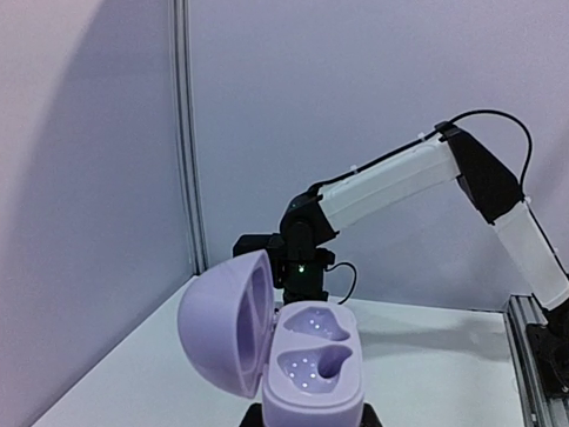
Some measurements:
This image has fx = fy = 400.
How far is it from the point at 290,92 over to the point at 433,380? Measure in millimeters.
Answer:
The vector from the point at 290,92 to the point at 433,380 has a length of 596 mm.
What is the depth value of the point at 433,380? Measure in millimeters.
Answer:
In camera coordinates, the point at 433,380 has a depth of 567 mm.
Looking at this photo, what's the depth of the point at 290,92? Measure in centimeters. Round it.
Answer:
The point at 290,92 has a depth from the camera of 78 cm.
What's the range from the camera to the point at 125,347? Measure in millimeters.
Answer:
The z-distance from the camera to the point at 125,347 is 676 mm.
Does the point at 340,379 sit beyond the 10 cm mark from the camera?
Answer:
No.
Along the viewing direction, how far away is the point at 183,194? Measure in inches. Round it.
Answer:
The z-distance from the camera to the point at 183,194 is 36 in.
